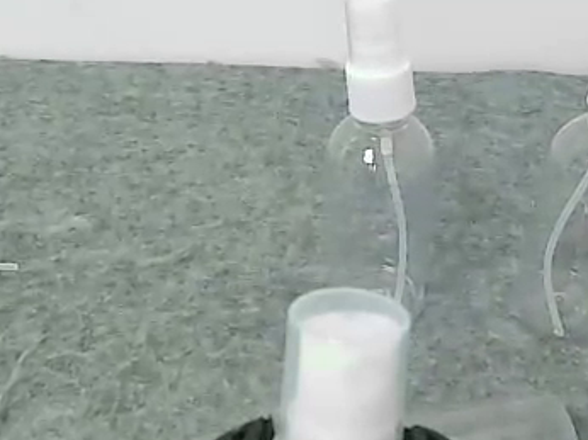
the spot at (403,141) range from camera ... 0.23 metres
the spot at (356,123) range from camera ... 0.22 metres
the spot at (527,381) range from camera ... 0.28 metres
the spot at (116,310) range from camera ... 0.32 metres
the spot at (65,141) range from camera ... 0.39 metres
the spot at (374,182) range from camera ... 0.23 metres
